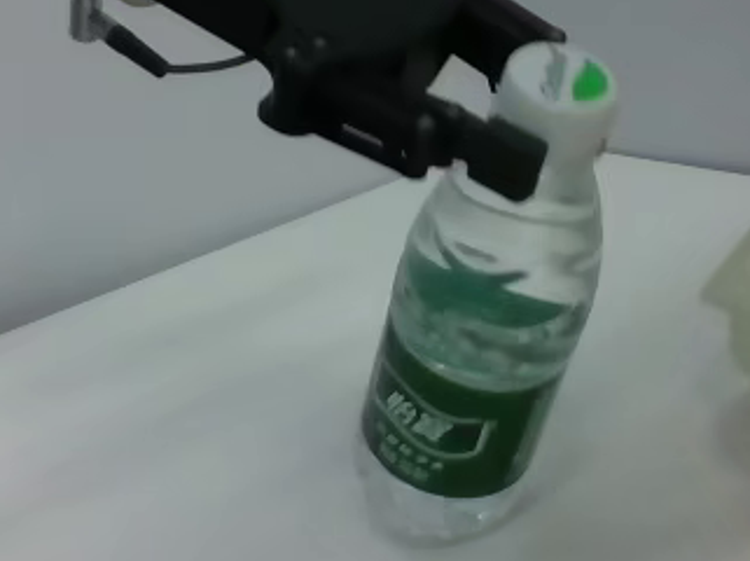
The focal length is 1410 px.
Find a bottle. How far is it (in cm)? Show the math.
Location: (480, 354)
Endpoints: (399, 268), (588, 319)
Apparent size = sqrt((588 - 399)**2 + (319 - 268)**2) = 196 px
Real size ~ 6.1 cm
Distance from the camera = focal length * real size / apparent size = 1410 * 6.1 / 196 = 43.9 cm
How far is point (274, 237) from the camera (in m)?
0.915
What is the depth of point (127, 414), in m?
0.685
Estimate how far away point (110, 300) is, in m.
0.877
